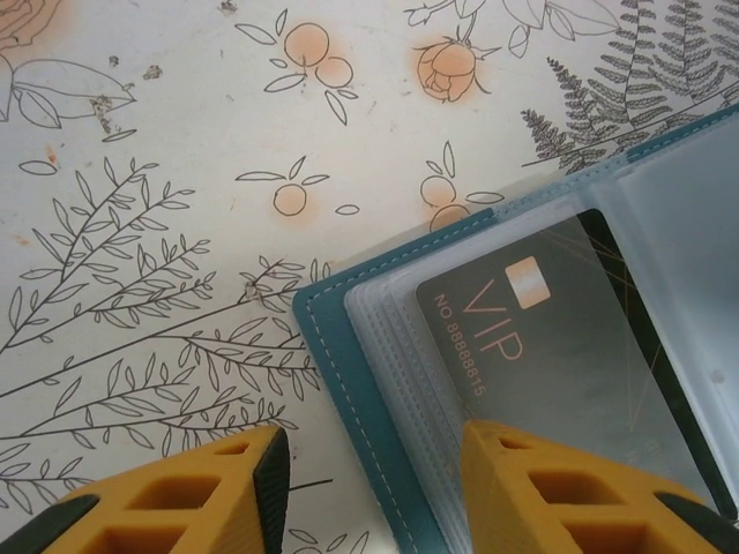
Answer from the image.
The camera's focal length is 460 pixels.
Q1. Tell me the distance from the viewpoint to the spot at (350, 103). In centimeters, please. No need to be exact.
A1. 12 cm.

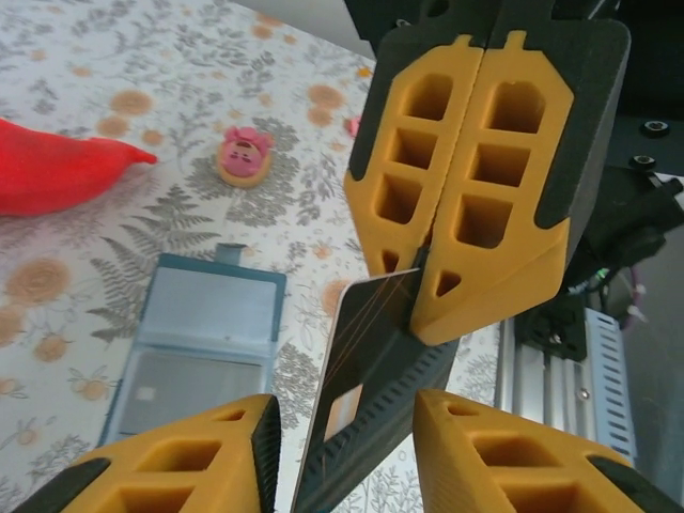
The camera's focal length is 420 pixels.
Q2. Tell me the distance from the viewpoint to the spot at (514, 316). In centimeters, please. No need to be exact.
A2. 40 cm.

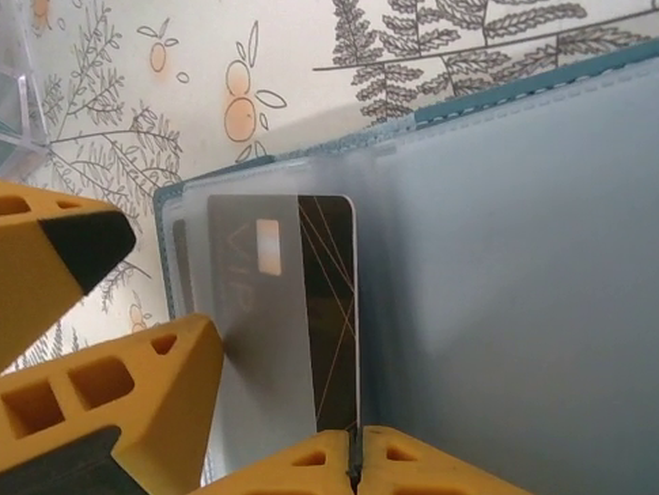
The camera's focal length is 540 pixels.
Q3. Tell me the distance from the viewpoint to the spot at (27, 473). In centimeters, please. No need to be exact.
A3. 8 cm.

